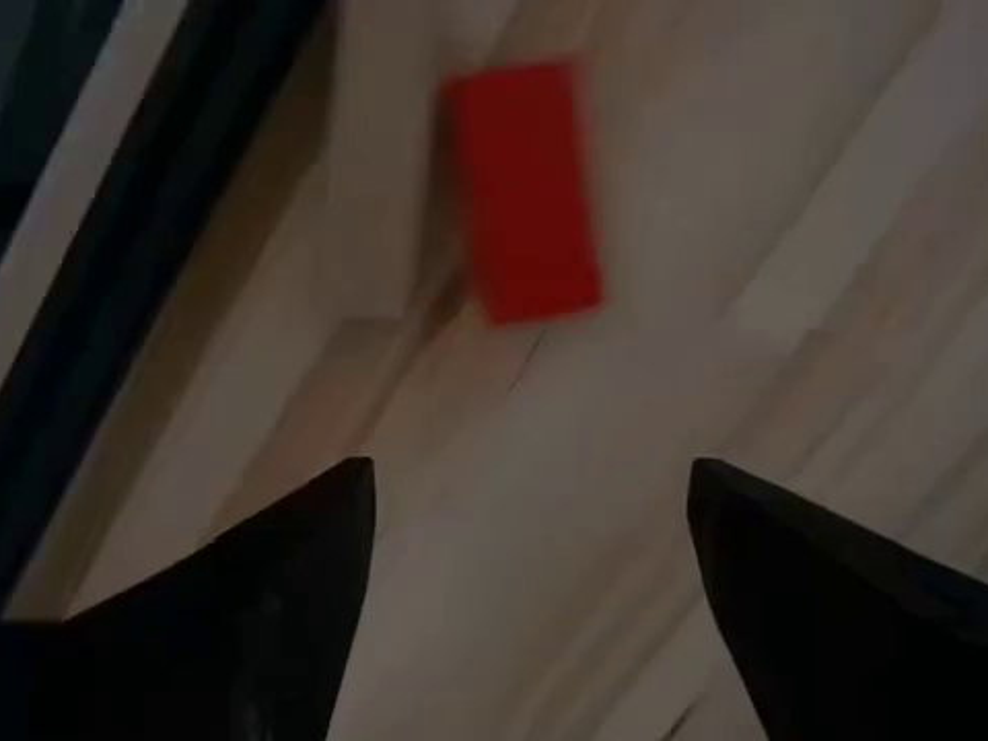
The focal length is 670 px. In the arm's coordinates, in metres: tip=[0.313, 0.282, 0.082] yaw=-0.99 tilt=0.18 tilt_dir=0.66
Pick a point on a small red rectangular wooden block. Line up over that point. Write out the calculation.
Small red rectangular wooden block: pixel (523, 190)
Where the gripper would land: (519, 398)
Gap right in the image ≈ 0.001 m
Gap up in the image ≈ 0.054 m
Image right, in the arm's axes = (cos(yaw), sin(yaw)) = (cos(-0.99), sin(-0.99)) = (0.549, -0.836)
Image up, in the arm's axes = (-sin(yaw), cos(yaw)) = (0.836, 0.549)
Move = gap right · image right + gap up · image up = 0.001 · (0.549, -0.836) + 0.054 · (0.836, 0.549) = (0.046, 0.029) m
Target = tip + move = (0.313, 0.282) + (0.046, 0.029) = (0.359, 0.311) m
Length of the move = √(0.046² + 0.029²) = 0.054 m
Lined up before the move (within 0.02 m)? 0.054 ≥ 0.02, so no
